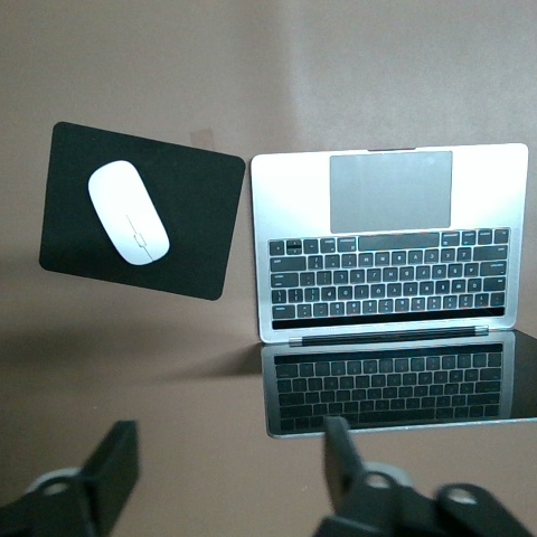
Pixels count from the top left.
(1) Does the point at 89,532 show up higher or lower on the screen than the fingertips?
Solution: lower
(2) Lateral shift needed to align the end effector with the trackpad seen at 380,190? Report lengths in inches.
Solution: 5.6 inches to the right
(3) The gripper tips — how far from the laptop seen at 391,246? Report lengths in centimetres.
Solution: ~36.9 centimetres
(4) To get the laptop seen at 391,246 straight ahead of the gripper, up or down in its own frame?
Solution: up
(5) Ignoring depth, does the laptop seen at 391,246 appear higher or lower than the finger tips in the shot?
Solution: higher
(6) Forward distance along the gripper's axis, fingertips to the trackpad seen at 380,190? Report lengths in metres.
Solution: ~0.320 metres
